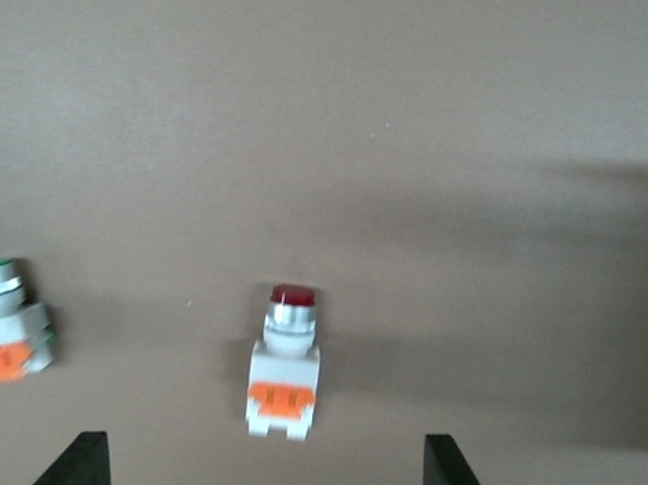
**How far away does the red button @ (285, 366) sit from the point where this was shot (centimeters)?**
Approx. 28.3cm

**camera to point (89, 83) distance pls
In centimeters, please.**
Approx. 28.0cm

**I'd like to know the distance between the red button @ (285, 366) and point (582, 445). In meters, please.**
Approx. 0.195m

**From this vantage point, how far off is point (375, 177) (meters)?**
Approx. 0.298m

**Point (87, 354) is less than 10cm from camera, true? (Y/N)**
N

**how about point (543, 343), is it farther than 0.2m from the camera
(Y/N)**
Y

